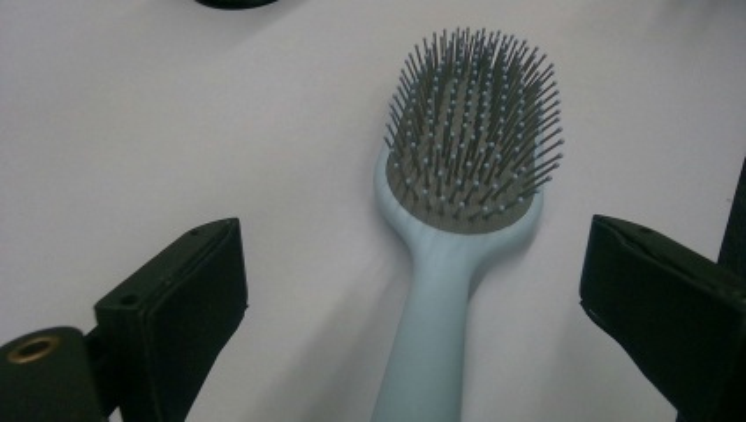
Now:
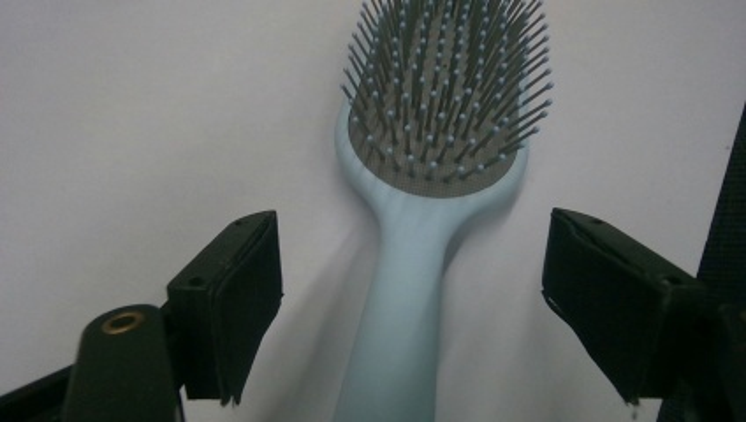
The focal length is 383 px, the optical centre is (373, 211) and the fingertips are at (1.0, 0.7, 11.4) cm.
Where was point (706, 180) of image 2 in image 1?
[708, 228]
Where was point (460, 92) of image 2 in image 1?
[484, 145]
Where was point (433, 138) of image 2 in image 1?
[461, 182]
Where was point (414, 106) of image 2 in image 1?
[444, 155]
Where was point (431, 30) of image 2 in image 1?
[458, 93]
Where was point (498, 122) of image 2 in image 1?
[517, 171]
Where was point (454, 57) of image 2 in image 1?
[479, 116]
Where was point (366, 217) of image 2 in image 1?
[400, 249]
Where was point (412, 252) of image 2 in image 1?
[441, 281]
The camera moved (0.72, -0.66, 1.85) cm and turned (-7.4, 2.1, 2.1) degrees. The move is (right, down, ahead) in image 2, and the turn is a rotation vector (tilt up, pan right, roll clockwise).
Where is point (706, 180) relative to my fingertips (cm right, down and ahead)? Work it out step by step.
Match in image 1: (708, 228)
Lens distortion: small
Corrected for the turn = (708, 228) rotated by (7.4, -2.1, -2.1) degrees = (685, 167)
Shift in x = 685 - 706 = -21 px
Pixels from centre = 685 - 373 = 312 px
Depth = (focal length × move right - pixels from centre × move ahead) / shift = (383 × 0.72 - 312 × 1.85) / (-21) = (275.76 - 577.2) / (-21) = -301.44 / (-21) = 14.4 cm
Right of the camera ≈ 12.7 cm
Down from the camera ≈ -1.2 cm
From the fingertips = (right, down, depth) - fingertips = (12.7, -1.2, 14.4) - (1.0, 0.7, 11.4) = (11.7, -1.9, 3.0) cm
If I closed now, would that point be between the fingertips? no
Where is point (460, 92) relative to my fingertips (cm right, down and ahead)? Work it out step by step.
Match in image 1: (484, 145)
Lens distortion: small
Corrected for the turn = (484, 145) rotated by (7.4, -2.1, -2.1) degrees = (469, 90)
Shift in x = 469 - 460 = 9 px, too small to triangulate
Estimated depth ≈ 12.4 cm
Right of the camera = (x - centre x) × depth / focal length = (460 - 373) × 12.4 / 383 = 2.8 cm
Down from the camera = (y - centre y) × depth / focal length = (92 - 211) × 12.4 / 383 = -3.9 cm
From the fingertips = (right, down, depth) - fingertips = (2.8, -3.9, 12.4) - (1.0, 0.7, 11.4) = (1.8, -4.6, 1.0) cm
If I closed now, would that point be between the fingertips? no
